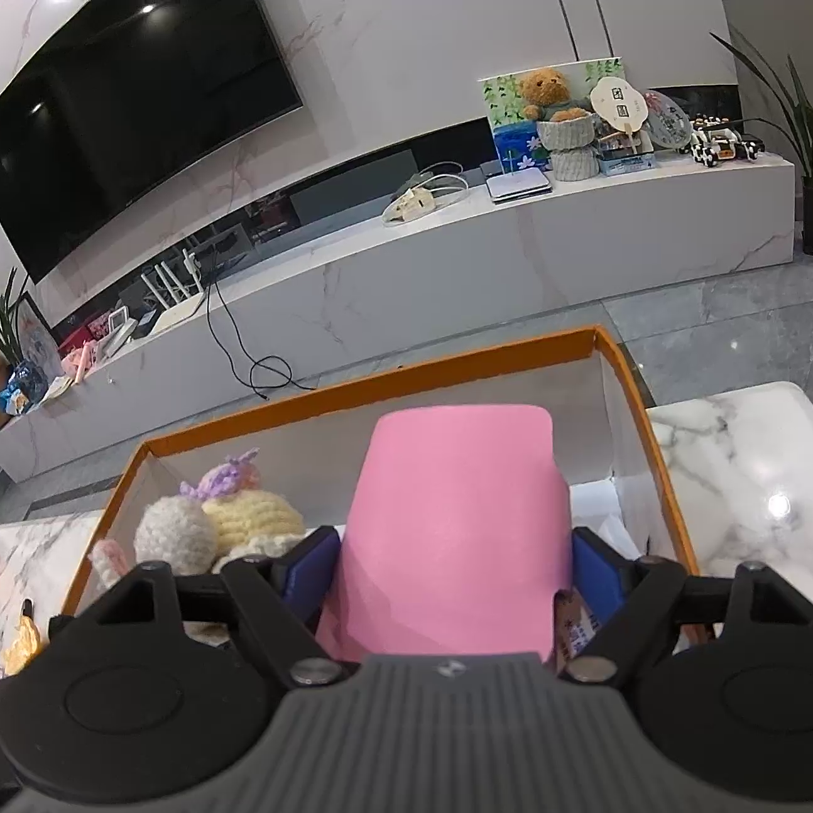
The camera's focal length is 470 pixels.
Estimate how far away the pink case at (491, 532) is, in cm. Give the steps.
Physical span ≈ 6.1 cm
Edge pixels: (345, 533), (571, 532)
Apparent span = sqrt((571 - 345)^2 + (533 - 532)^2) = 226 px
Depth = focal length * physical span / apparent span = 470 * 6.1 / 226 = 12.7 cm
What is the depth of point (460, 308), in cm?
123.1
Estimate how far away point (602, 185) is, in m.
1.01
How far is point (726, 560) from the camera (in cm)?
22.7
